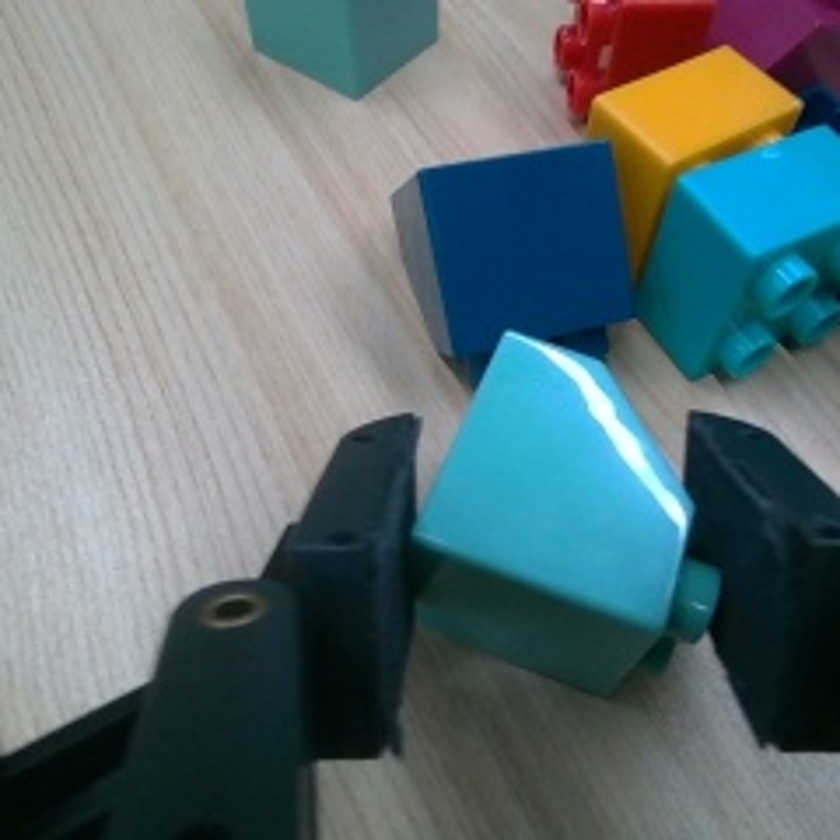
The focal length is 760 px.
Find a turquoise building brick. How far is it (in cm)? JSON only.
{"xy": [554, 509], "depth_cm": 7.1}
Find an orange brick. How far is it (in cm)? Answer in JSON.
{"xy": [694, 117], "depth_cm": 12.5}
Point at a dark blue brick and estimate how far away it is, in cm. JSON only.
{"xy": [519, 243], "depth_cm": 11.9}
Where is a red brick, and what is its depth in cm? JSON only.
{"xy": [638, 43], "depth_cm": 14.7}
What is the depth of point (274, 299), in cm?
13.9
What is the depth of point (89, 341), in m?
0.13
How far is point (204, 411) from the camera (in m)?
0.13
